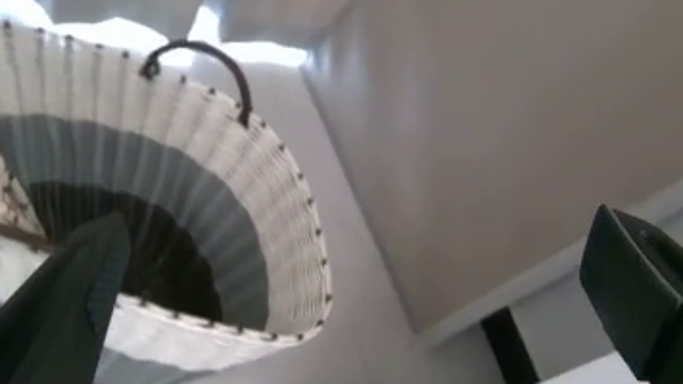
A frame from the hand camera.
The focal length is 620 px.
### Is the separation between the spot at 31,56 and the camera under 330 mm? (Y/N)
N.

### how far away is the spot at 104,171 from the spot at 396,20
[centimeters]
Around 77.9 cm.

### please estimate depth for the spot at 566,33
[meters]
That's 1.136 m.

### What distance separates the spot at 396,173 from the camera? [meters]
Close to 1.421 m.

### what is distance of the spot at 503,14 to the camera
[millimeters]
The camera is 1233 mm from the spot at 503,14.

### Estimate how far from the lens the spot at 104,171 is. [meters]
Maybe 0.923 m.

